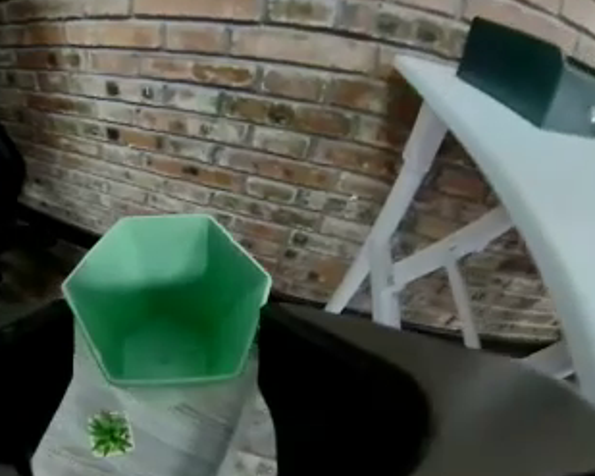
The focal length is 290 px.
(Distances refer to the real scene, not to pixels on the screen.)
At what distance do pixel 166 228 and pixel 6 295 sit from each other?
1.004m

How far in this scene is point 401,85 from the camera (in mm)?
467

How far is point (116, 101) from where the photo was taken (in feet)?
1.584

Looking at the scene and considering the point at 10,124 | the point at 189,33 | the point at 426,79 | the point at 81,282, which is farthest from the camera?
the point at 10,124

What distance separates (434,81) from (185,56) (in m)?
0.393

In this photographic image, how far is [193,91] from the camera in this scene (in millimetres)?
473

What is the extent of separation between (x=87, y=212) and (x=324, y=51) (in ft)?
2.619

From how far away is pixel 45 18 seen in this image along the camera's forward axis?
0.333 metres

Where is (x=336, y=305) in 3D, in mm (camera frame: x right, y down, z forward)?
(79, 134, 637)

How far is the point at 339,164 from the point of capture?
0.576 metres

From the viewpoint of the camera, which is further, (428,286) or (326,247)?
(428,286)

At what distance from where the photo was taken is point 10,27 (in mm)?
328

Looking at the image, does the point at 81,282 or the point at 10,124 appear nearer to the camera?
the point at 81,282

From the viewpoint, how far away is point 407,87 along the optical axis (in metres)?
0.470

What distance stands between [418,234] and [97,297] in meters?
0.685

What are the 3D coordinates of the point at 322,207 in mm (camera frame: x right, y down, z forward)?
(53, -63, 652)

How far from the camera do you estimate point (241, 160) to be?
581 mm

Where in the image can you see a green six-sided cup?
(168, 307)
